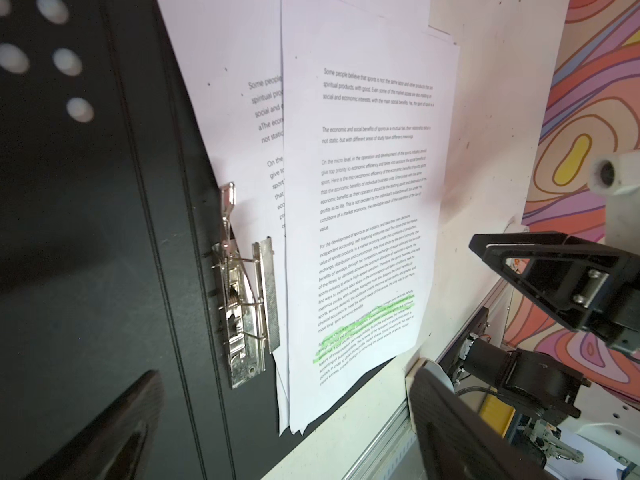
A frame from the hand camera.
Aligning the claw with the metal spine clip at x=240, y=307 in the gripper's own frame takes 2.4 cm to the left and 2.5 cm down.
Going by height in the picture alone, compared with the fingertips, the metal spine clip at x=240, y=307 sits higher.
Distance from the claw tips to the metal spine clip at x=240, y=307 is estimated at 7.8 cm.
